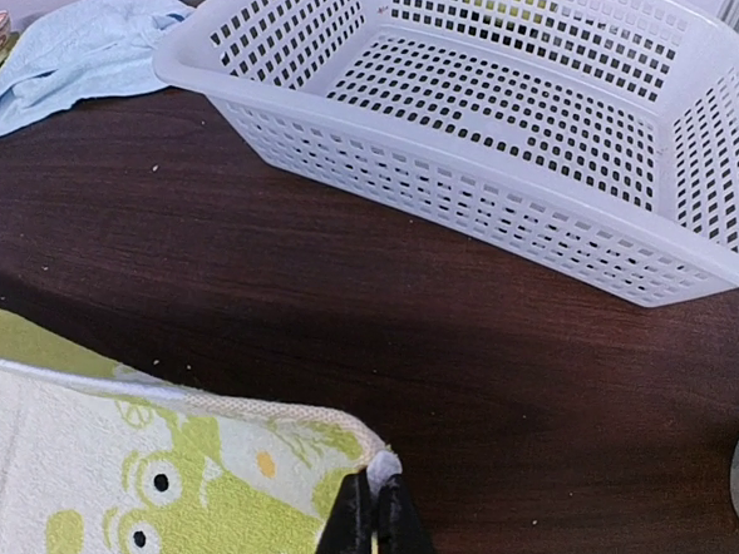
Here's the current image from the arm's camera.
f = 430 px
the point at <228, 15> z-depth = 8.5 inches
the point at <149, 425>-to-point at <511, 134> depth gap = 3.5 inches
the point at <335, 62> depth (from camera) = 12.3 inches
